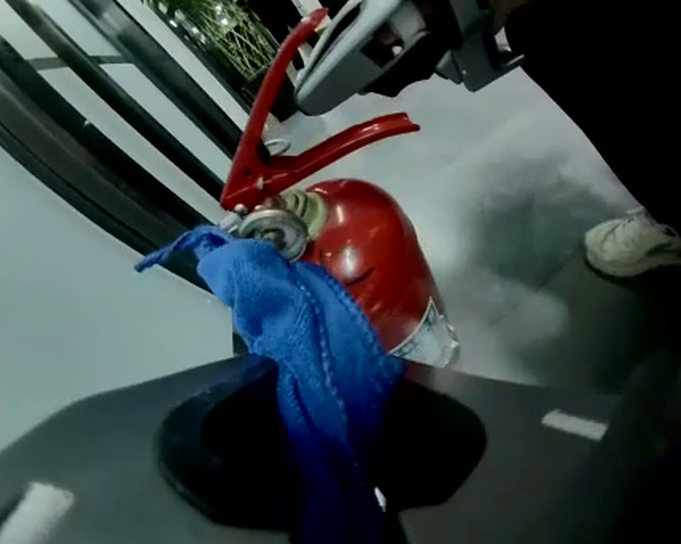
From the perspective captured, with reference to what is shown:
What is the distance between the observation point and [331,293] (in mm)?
95

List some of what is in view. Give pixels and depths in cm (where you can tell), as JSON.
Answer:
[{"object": "cloth", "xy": [309, 341], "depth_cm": 8.5}, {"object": "red handle", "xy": [260, 118]}]

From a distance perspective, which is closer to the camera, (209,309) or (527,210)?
(209,309)

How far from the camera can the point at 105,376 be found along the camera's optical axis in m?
0.184

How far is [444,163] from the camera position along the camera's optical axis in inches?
25.50

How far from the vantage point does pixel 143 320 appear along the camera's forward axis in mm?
264

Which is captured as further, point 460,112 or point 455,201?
point 460,112

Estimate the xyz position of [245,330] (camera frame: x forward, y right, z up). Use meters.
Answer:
(0.093, -0.038, -0.024)

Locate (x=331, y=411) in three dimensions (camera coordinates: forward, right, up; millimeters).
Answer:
(81, -2, -49)

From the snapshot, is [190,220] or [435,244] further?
[435,244]

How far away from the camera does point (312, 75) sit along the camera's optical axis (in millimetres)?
135

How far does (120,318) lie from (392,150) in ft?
2.854

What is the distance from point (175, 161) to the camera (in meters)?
0.403

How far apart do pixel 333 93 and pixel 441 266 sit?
467 mm

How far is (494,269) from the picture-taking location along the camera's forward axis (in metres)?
0.472

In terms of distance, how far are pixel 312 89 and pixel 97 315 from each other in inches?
13.14

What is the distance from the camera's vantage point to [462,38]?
0.109m
